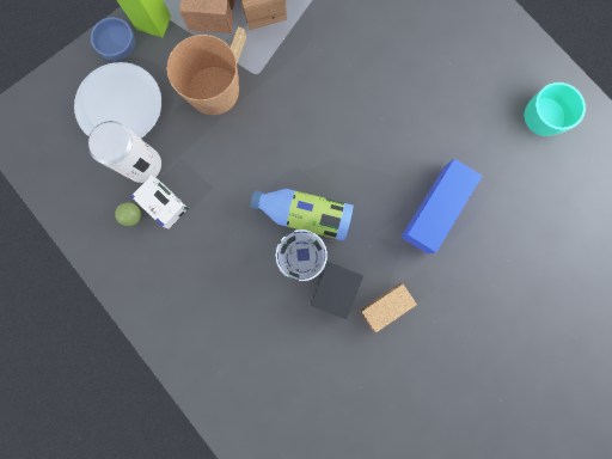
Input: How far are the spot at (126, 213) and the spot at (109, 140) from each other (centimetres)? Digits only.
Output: 12.6
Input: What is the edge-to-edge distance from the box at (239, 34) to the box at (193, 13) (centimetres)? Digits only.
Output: 1.7
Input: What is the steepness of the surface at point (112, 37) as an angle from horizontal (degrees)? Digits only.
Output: 0
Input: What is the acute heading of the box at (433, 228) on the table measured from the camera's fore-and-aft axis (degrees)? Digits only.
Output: 32
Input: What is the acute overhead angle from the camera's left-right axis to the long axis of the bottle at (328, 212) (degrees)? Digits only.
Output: 14
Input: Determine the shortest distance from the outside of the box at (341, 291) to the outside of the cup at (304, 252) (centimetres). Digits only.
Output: 0.7
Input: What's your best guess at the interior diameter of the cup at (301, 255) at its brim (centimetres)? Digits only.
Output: 7.3
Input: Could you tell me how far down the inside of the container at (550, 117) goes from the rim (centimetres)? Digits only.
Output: 4.1
